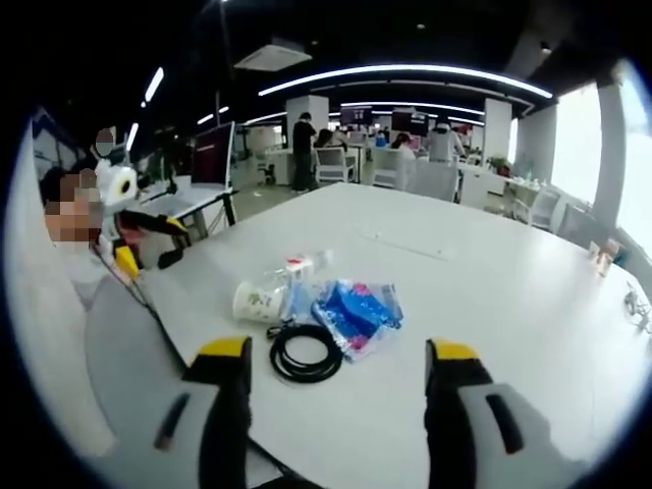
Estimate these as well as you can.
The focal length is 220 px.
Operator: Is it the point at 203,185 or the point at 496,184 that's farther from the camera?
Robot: point at 496,184
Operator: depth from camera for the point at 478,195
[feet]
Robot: 8.2
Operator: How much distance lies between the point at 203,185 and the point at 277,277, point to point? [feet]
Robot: 1.9
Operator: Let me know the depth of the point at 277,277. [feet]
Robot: 1.6
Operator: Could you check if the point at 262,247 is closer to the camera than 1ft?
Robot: no
